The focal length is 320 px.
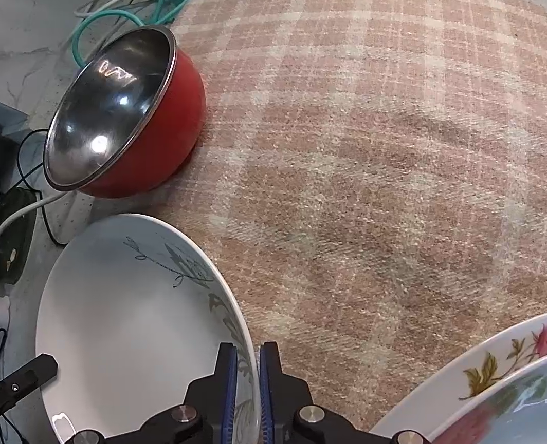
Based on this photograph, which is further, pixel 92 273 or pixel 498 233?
pixel 92 273

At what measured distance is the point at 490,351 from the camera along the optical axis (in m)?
0.08

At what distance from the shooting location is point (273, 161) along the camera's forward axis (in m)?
0.16

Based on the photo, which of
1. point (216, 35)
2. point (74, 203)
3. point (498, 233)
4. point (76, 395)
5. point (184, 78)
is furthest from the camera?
point (74, 203)

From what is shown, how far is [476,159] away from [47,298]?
0.27 metres

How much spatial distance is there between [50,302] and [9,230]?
0.24 metres

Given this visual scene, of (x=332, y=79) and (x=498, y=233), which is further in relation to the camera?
(x=332, y=79)

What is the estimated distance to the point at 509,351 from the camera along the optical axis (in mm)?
81

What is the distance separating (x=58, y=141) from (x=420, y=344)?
0.777 feet

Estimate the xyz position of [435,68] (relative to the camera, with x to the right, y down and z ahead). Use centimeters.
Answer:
(8.9, -8.7, 14.3)

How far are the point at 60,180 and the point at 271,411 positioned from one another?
0.533 feet

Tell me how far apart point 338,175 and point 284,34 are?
0.11 meters

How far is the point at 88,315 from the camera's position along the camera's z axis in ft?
0.60

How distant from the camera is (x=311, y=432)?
0.07 metres

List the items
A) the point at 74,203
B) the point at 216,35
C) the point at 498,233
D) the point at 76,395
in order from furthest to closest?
the point at 74,203 > the point at 216,35 > the point at 76,395 > the point at 498,233

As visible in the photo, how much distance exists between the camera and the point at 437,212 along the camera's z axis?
0.414 ft

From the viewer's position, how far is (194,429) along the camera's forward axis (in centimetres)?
6.5

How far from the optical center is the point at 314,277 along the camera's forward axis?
141 millimetres

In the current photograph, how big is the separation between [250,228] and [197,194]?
41mm

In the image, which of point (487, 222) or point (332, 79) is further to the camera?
point (332, 79)

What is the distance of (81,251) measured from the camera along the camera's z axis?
0.17 meters

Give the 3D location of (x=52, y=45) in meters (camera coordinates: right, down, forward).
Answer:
(-0.286, -0.256, 0.304)

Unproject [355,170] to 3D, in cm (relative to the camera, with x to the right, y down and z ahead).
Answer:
(3.8, -2.5, 14.5)
